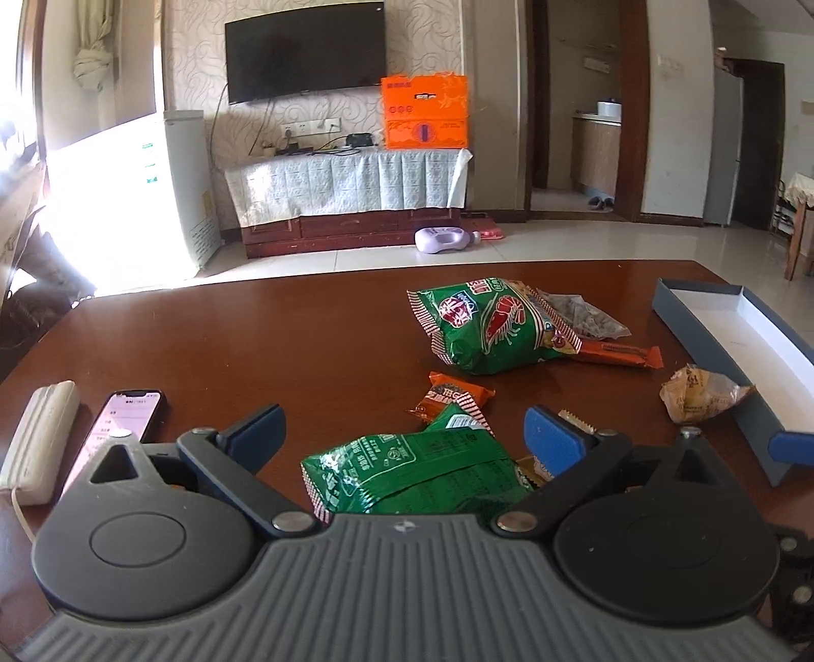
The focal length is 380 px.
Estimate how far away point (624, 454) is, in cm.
7.9
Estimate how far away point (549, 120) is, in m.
3.174
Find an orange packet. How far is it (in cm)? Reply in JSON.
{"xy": [447, 387], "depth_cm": 30.5}
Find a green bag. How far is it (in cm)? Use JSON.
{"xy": [490, 325], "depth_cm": 33.7}
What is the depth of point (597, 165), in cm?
291.7
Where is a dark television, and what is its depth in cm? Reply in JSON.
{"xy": [331, 47], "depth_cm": 170.8}
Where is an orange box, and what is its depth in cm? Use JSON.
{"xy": [402, 134], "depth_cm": 171.9}
